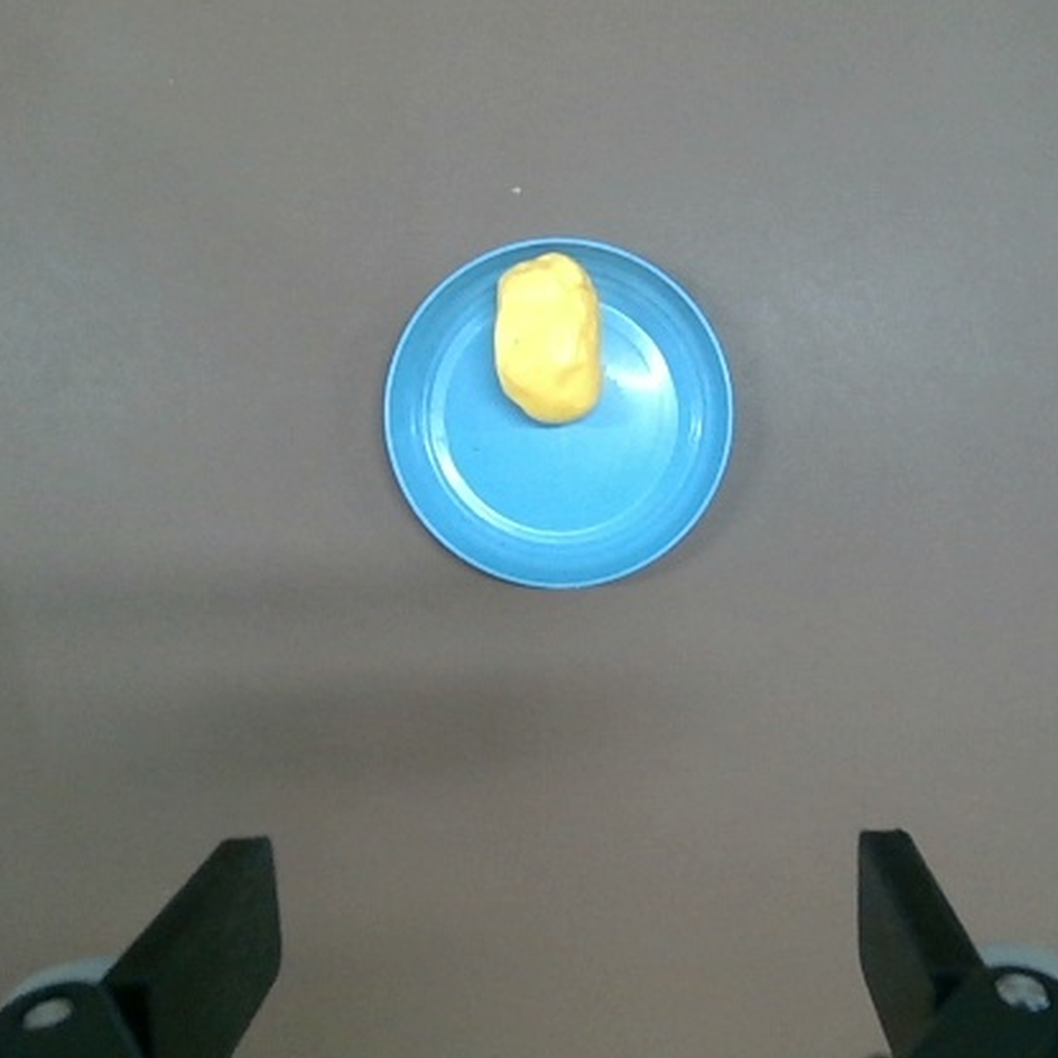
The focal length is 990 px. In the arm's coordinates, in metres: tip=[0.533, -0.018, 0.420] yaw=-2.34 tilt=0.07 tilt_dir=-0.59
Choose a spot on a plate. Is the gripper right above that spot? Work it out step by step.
Plate: at (628, 475)
Spot straight below the gripper: (617, 558)
Error right in the image ≈ 0.006 m
Error up in the image ≈ 0.048 m
Image right, in the arm's axes = (cos(yaw), sin(yaw)) = (cos(-2.34), sin(-2.34)) = (-0.696, -0.718)
Image up, in the arm's axes = (-sin(yaw), cos(yaw)) = (0.718, -0.696)
Move = error right * image right + error up * image up = 0.006 * (-0.696, -0.718) + 0.048 * (0.718, -0.696) = (0.030, -0.038) m
New position = tip + move = (0.533, -0.018) + (0.030, -0.038) = (0.563, -0.056) m
Length of the move = sqrt(0.030^2 + (-0.038)^2) = 0.048 m
Lined up (within 0.02 m)? 0.048 >= 0.02, so no
